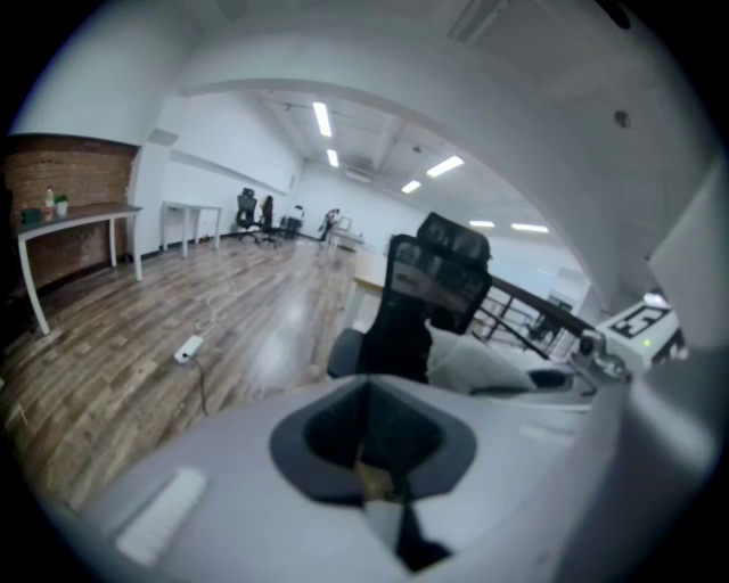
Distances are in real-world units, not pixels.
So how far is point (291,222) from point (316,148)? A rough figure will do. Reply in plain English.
Around 249 cm.
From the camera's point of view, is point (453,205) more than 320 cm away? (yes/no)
yes
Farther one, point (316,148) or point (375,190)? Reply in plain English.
Point (375,190), by depth.
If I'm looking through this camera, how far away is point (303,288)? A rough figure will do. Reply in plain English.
Estimated at 214 cm.
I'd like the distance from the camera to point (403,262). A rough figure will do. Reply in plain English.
Depth: 71 cm.
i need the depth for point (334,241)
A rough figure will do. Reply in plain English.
Estimated at 536 cm.
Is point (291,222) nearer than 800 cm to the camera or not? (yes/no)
yes
